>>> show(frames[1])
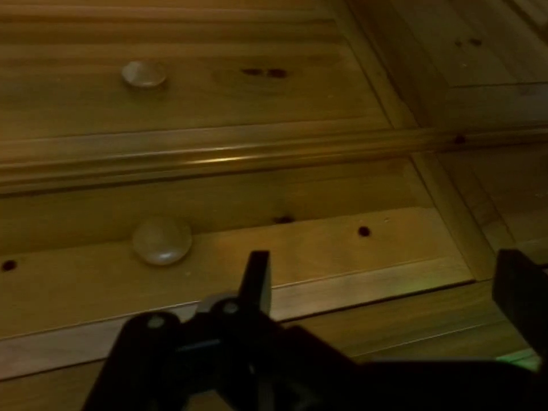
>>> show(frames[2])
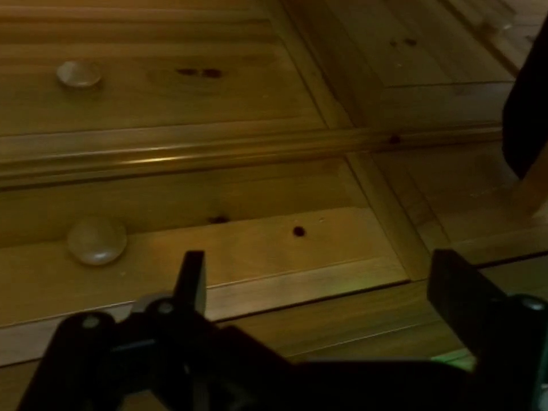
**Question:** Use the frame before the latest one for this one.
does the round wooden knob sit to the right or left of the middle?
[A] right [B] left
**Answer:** [B]

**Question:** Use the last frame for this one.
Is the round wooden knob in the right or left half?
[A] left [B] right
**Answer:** [A]

